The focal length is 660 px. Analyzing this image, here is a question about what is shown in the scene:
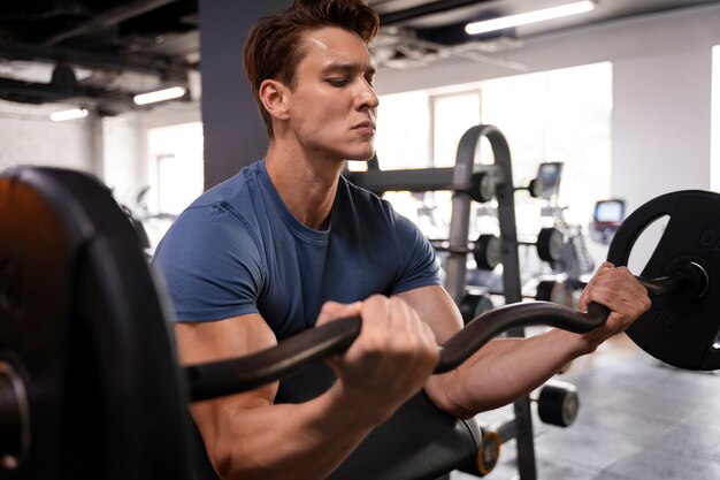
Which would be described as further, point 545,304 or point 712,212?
point 712,212

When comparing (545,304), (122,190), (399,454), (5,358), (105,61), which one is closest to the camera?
(5,358)

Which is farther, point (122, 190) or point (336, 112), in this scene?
point (122, 190)

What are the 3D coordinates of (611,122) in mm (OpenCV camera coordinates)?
(2780, -1298, 7332)

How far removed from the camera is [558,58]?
25.4 ft

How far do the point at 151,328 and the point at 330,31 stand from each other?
1.04 meters

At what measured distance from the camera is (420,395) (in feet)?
4.19

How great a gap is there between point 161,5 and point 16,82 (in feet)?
9.54

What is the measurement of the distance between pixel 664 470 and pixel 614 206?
384 cm

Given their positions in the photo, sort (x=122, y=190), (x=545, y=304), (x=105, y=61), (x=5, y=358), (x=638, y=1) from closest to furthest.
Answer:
1. (x=5, y=358)
2. (x=545, y=304)
3. (x=638, y=1)
4. (x=105, y=61)
5. (x=122, y=190)

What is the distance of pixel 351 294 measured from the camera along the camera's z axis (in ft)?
4.21

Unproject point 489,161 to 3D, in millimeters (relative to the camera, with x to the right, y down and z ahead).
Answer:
(1716, -1037, 8789)

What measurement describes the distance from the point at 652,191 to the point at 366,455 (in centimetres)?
667

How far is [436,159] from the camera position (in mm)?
9172

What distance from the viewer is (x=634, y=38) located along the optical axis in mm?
7113

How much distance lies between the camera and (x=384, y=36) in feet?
24.1

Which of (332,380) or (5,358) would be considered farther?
(332,380)

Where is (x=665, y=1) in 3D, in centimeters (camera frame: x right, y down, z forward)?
(304, -237, 660)

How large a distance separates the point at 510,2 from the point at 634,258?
2.90 metres

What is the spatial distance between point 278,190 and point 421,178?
1680 mm

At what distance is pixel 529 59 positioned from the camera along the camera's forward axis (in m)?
7.99

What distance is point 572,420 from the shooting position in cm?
273

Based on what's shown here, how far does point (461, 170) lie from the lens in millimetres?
2818
